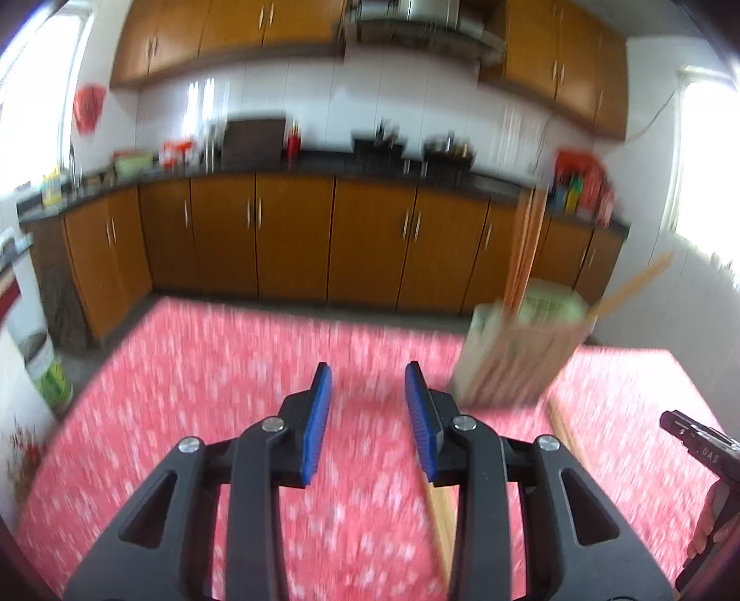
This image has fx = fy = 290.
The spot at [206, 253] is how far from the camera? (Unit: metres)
~1.347 m
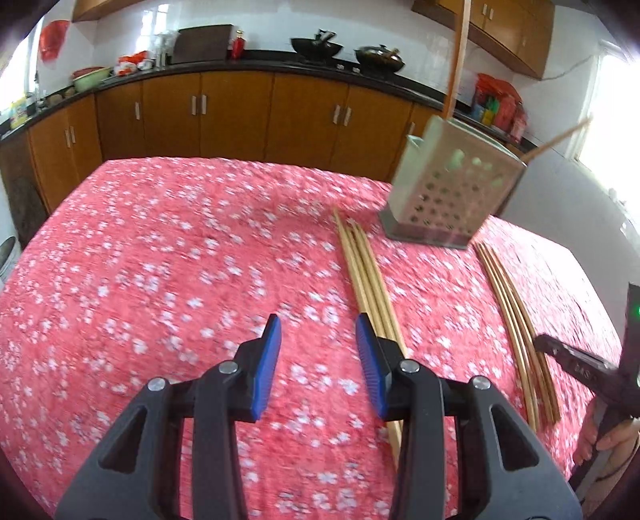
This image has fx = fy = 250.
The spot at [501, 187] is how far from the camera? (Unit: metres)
~0.215 m
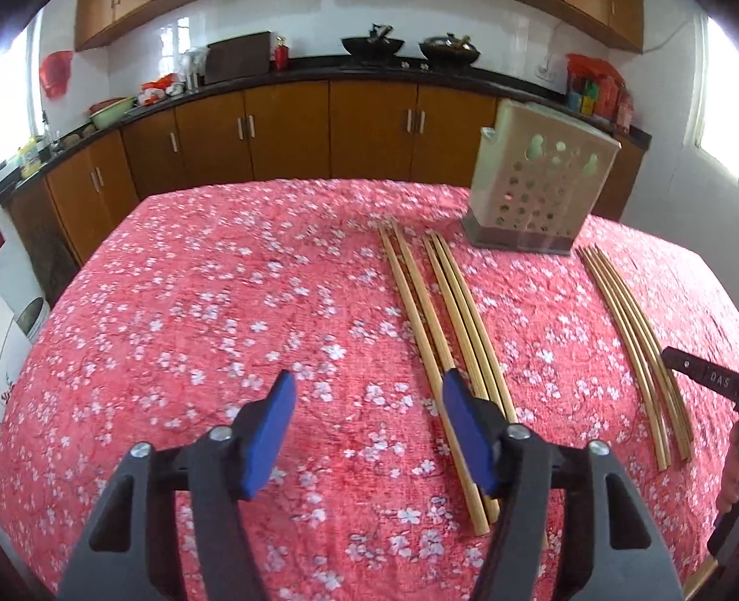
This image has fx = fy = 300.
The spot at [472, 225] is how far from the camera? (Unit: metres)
~0.273 m
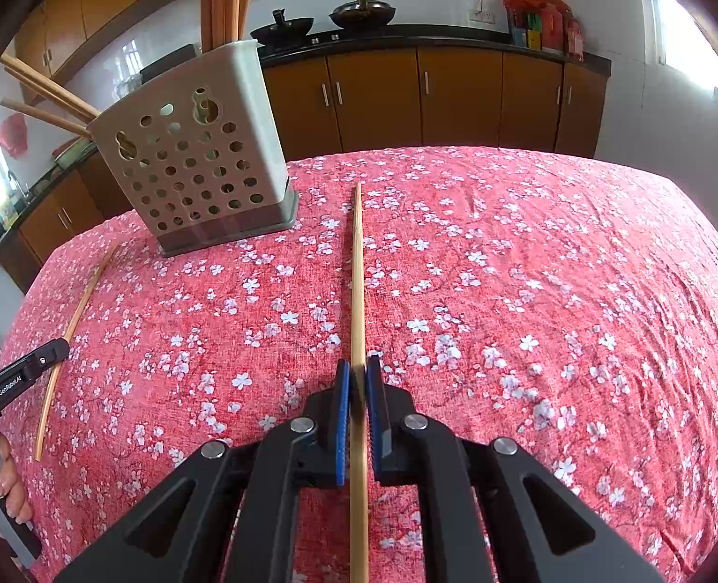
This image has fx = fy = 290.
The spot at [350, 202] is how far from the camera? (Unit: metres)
~0.228 m
